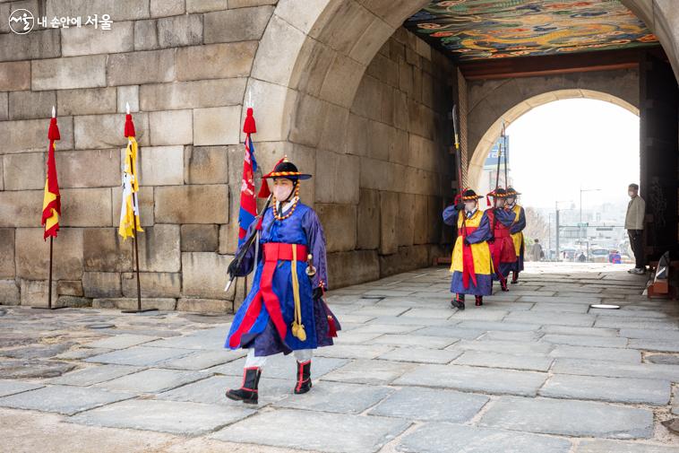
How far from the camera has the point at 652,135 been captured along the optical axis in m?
11.5

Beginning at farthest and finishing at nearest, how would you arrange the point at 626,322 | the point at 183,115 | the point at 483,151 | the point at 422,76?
the point at 483,151, the point at 422,76, the point at 183,115, the point at 626,322

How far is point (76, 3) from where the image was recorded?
26.9 ft

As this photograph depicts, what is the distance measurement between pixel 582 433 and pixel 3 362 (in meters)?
3.72

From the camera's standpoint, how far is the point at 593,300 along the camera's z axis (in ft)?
27.0

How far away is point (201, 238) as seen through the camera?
7.70 metres

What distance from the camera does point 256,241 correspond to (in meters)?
4.29

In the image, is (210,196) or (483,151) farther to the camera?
(483,151)

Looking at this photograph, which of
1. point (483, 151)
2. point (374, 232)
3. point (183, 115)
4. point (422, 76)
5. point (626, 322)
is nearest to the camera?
point (626, 322)

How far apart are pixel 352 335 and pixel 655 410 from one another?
2726mm

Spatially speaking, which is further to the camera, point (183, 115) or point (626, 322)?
point (183, 115)

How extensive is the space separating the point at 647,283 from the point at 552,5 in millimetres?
4213

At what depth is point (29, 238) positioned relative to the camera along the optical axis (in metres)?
8.36

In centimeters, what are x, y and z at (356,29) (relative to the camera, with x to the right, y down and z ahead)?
(19, -211, 800)

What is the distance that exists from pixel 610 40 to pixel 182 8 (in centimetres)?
845

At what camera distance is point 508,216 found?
8992 millimetres

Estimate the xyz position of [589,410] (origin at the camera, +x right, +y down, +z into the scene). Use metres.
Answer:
(1.22, 0.90, 3.65)

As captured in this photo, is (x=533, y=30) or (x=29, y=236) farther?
(x=533, y=30)

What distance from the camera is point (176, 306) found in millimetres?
7805

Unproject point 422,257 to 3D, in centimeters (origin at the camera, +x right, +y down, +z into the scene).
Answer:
(142, 54, 1282)

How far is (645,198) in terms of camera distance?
1191cm

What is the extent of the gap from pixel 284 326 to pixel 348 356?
45.3 inches

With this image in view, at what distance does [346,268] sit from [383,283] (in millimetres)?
739
